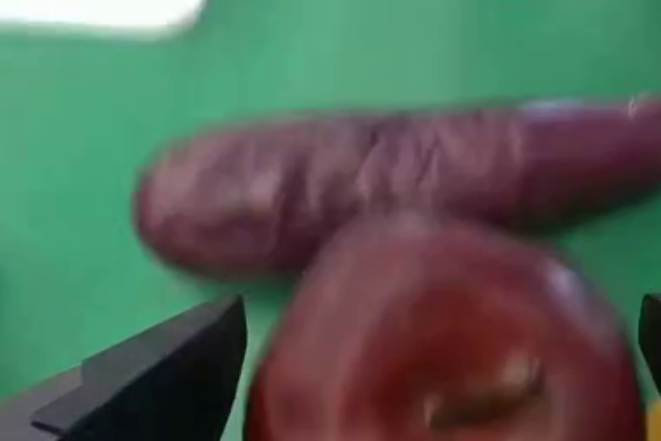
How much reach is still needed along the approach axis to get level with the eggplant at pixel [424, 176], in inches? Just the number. 1.1
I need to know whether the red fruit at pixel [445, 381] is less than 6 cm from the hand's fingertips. Yes.
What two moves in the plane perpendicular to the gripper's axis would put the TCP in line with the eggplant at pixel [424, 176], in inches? left 0.1; up 0.9
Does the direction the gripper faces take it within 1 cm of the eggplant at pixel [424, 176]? No.
